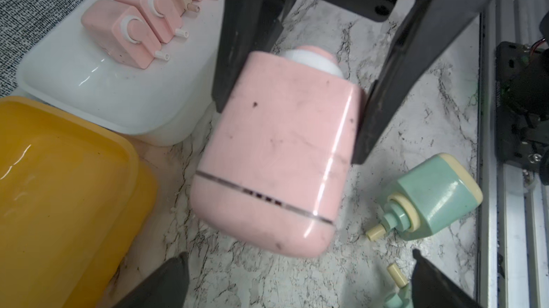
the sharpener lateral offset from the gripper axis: Left by 5 mm.
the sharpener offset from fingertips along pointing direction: 7 mm.
